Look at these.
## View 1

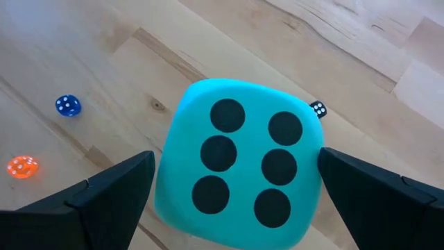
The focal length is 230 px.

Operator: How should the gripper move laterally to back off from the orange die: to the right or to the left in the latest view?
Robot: Right
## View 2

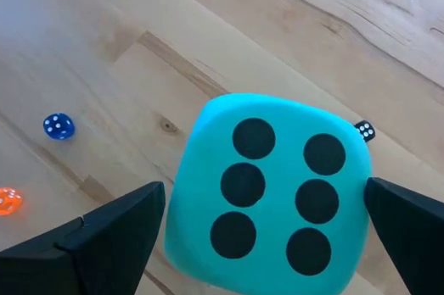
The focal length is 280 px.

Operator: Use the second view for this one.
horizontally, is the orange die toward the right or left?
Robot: Left
